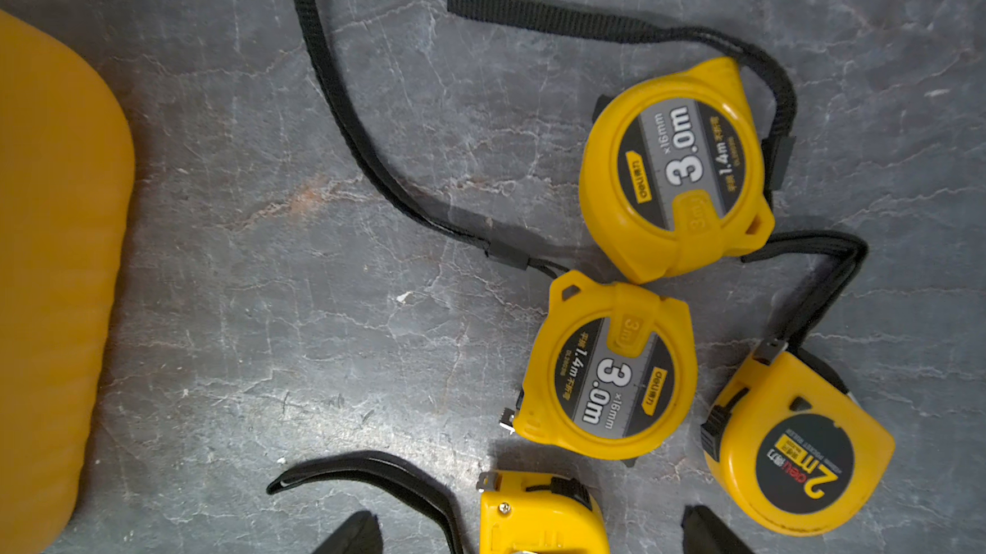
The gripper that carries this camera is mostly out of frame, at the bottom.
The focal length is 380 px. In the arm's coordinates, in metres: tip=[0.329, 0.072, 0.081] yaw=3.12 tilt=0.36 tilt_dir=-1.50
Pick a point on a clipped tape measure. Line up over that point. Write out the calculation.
Clipped tape measure: pixel (676, 209)
Spot straight below the gripper: (536, 428)
Error right in the picture ≈ 0.045 m
Error up in the picture ≈ 0.082 m
Picture right, in the arm's axes = (cos(yaw), sin(yaw)) = (cos(3.12), sin(3.12)) = (-1.000, 0.022)
Picture up, in the arm's axes = (-sin(yaw), cos(yaw)) = (-0.022, -1.000)
Move = error right × picture right + error up × picture up = 0.045 × (-1.000, 0.022) + 0.082 × (-0.022, -1.000) = (-0.047, -0.081) m
Target = tip + move = (0.329, 0.072) + (-0.047, -0.081) = (0.282, -0.009) m
Distance to move = √((-0.047)² + (-0.081)²) = 0.094 m
Lined up to begin with (within 0.02 m)? 0.094 ≥ 0.02, so no
